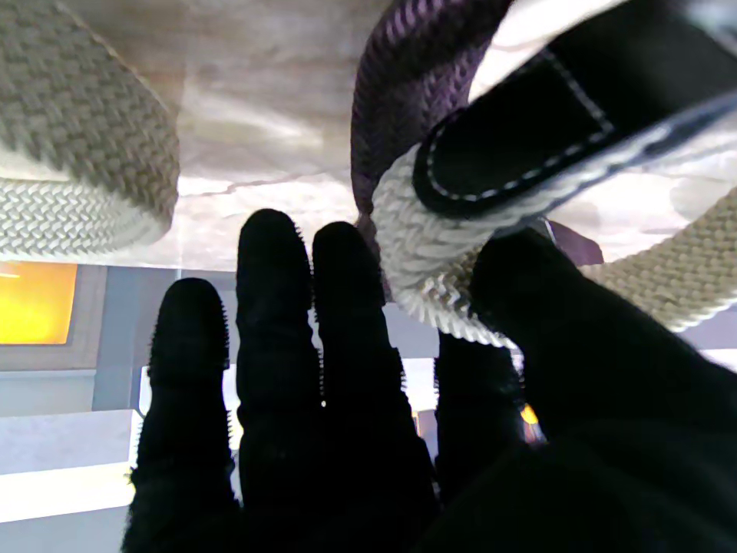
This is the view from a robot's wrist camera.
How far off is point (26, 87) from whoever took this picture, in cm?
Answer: Estimated at 6.9 cm.
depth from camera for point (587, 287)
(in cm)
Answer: 7.5 cm.
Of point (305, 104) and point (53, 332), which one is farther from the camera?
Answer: It's point (53, 332).
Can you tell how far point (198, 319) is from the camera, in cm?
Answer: Maybe 11.5 cm.
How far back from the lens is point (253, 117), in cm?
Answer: Roughly 11.8 cm from the viewpoint.
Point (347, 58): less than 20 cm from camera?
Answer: Yes.
